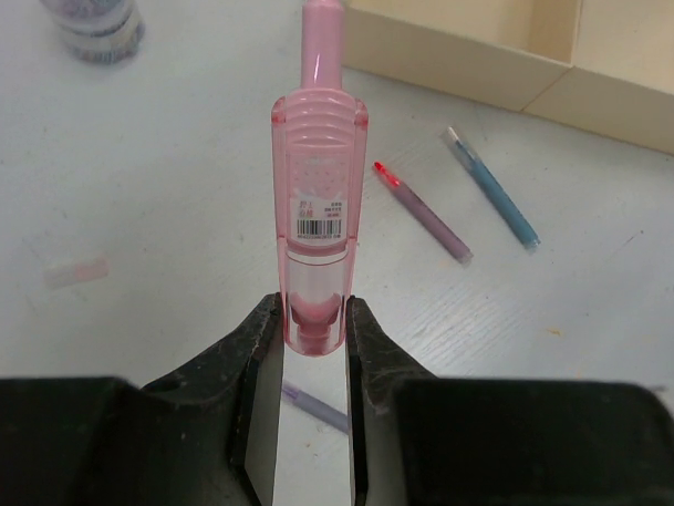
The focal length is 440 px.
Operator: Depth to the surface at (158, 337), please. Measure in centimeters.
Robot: The camera is 30.7 cm from the surface at (158, 337).
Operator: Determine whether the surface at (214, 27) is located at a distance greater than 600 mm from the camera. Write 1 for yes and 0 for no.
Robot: 0
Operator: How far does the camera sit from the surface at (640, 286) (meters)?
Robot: Depth: 0.363 m.
